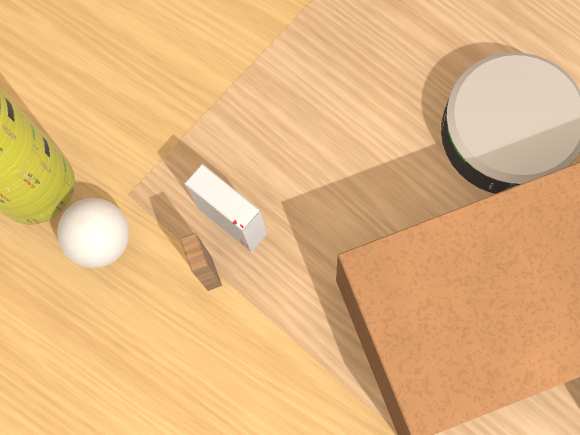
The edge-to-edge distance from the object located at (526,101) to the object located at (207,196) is 12.4 centimetres.
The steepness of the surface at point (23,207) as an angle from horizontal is 90°.
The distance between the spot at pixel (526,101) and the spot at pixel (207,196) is 20.0 centimetres.
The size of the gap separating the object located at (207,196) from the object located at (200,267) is 1.8 centimetres.
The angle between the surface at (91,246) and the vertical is 51°.
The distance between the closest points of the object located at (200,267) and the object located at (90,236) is 4.2 centimetres.
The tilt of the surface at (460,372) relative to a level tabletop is 0°.
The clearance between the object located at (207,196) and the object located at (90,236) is 4.3 centimetres.
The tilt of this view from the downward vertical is 15°.
